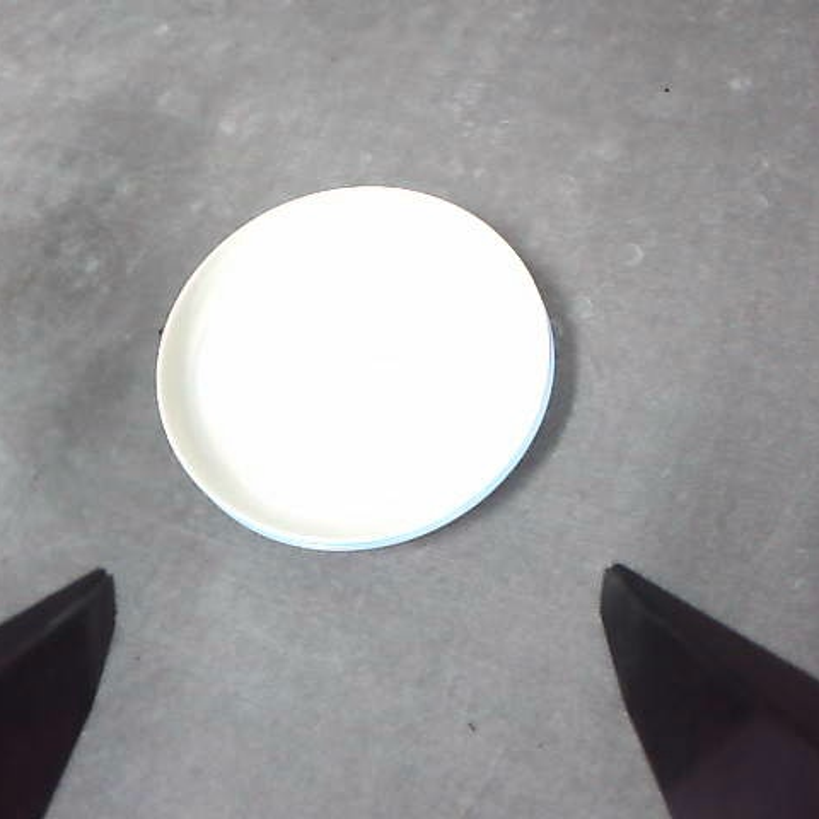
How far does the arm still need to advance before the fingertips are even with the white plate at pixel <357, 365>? Looks like 29.3cm.
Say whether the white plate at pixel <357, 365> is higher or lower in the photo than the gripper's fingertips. In the photo, the white plate at pixel <357, 365> appears higher than the gripper's fingertips.
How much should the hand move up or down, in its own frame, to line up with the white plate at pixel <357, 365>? Move the gripper 5.8cm down.
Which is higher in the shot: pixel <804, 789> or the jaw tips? In the shot, the jaw tips appear higher than pixel <804, 789>.
